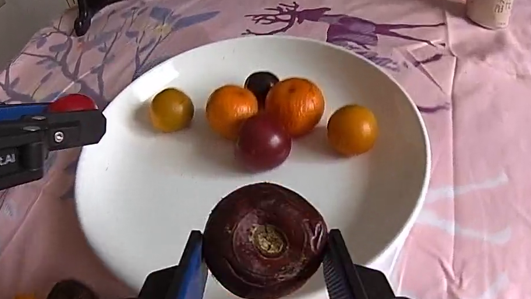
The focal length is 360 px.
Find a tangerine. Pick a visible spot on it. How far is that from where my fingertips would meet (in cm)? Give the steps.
Where the fingertips would meet: at (271, 248), depth ≈ 12.9 cm
Tangerine: at (297, 102), depth ≈ 25.9 cm
Ahead = object depth - fingertip depth = 25.9 - 12.9 = 13.0 cm
Right of the fingertips ≈ 2.0 cm
Down from the fingertips ≈ -7.1 cm
Straight-line distance = √(ahead² + right² + down²) = √(13.0² + 2.0² + (-7.1)²) = 14.9 cm
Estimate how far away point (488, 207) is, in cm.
21.9
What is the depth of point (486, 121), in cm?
27.3
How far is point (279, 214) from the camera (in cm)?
11.3
